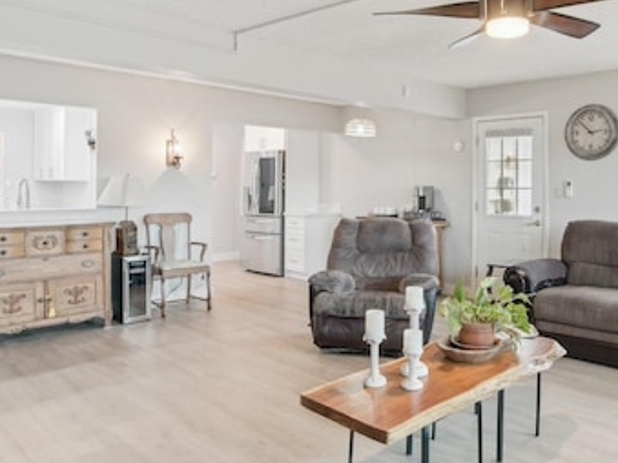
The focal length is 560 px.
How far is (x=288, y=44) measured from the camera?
4367 mm

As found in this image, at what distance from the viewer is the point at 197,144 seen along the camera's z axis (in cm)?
649

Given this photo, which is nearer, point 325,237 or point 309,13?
point 309,13

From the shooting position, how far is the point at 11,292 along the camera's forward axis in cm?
510

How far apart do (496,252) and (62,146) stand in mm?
4542

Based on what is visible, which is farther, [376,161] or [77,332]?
[376,161]

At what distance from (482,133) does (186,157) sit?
10.8 feet

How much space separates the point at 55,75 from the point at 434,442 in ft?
15.3

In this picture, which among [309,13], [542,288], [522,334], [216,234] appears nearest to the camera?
[522,334]

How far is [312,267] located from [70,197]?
2928 mm

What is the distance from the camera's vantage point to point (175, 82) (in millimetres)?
6251

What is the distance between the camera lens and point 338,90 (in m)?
4.78

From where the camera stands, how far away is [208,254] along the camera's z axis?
261 inches

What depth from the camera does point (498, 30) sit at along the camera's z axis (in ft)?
8.11

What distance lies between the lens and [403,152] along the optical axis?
698 centimetres

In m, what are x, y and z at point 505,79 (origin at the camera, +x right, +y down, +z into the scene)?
(2.02, -1.56, 5.43)

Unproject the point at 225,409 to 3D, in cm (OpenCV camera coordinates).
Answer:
(-45, 101, 347)

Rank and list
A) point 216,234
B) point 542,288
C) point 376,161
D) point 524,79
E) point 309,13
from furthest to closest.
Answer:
point 216,234 > point 376,161 > point 524,79 > point 542,288 > point 309,13

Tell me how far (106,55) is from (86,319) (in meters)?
2.92

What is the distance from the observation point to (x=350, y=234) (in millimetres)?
4904

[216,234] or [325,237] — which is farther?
[216,234]

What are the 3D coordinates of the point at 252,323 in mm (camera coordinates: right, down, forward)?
(-484, 831, 5459)

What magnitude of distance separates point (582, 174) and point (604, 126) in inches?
19.8
